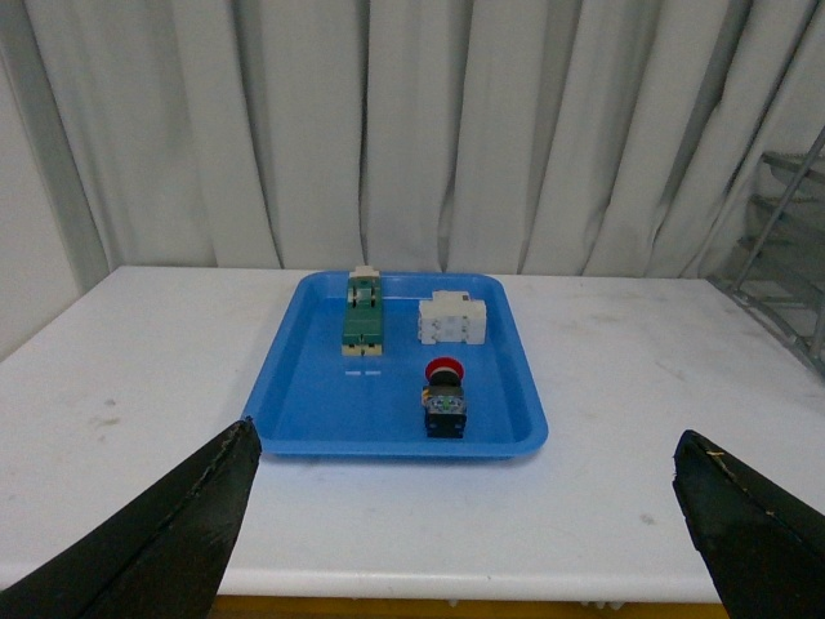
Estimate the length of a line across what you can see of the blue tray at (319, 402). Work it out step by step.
Real size ≈ 25.9 cm
Edges: (264, 363), (528, 366)
Size in the image = √((528 - 264)² + (366 - 363)²) = 264 px
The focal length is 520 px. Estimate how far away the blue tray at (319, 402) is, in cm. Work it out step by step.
Depth = focal length · real size / size in the image = 520 · 25.9 / 264 = 51.0 cm
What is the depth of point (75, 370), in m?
0.542
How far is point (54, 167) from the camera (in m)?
0.633
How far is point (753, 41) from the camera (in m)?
0.559
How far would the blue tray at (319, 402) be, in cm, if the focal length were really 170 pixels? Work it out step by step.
Depth = focal length · real size / size in the image = 170 · 25.9 / 264 = 16.7 cm
